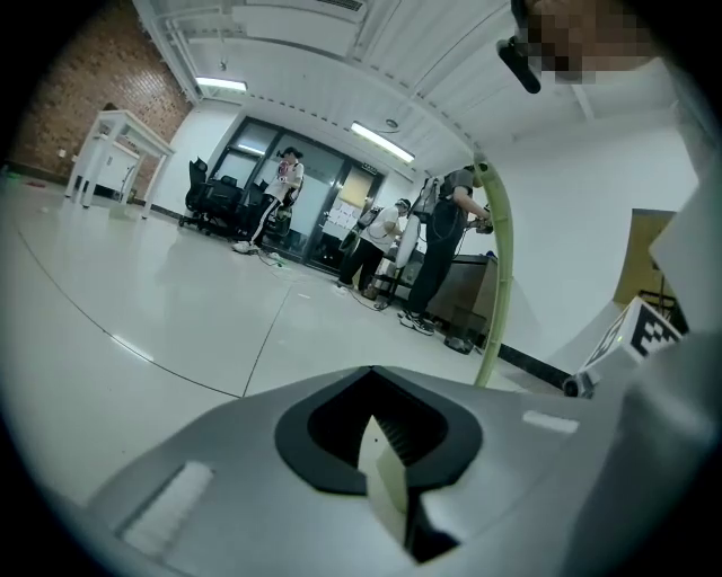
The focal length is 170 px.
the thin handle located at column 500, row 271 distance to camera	0.15 m
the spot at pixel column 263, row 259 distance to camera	1.62 m
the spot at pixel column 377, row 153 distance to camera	2.98 m
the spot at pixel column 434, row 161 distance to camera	2.73 m
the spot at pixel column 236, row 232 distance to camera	2.66 m
